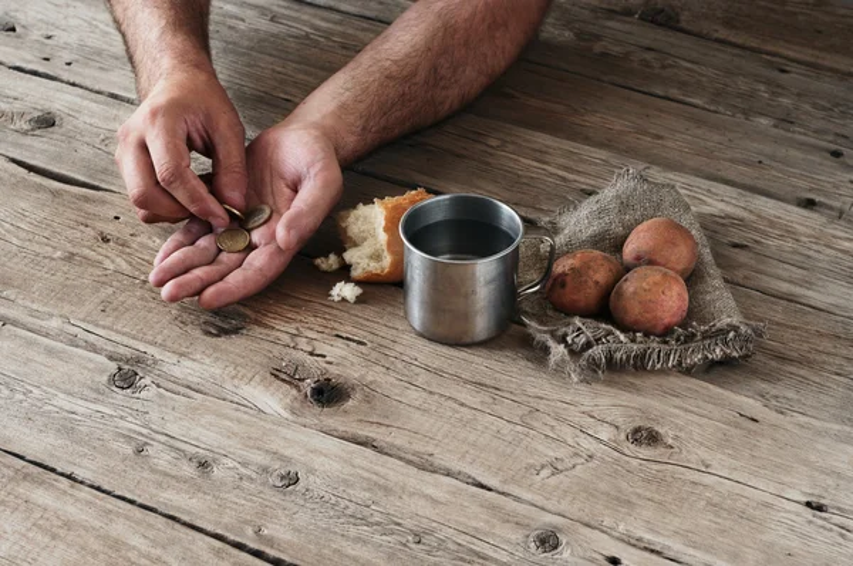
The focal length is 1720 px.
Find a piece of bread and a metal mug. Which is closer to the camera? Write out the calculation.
Piece of bread: at (377, 238), depth: about 135.2 cm
Metal mug: at (464, 266), depth: about 122.1 cm
Depths: 122.1 < 135.2
Closer to the camera: metal mug
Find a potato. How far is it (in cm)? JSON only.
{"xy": [650, 300], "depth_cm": 125.4}
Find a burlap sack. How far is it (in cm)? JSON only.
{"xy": [607, 340], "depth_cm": 126.3}
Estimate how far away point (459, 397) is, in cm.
125.2
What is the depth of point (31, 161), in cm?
150.5
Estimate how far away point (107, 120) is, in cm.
156.6
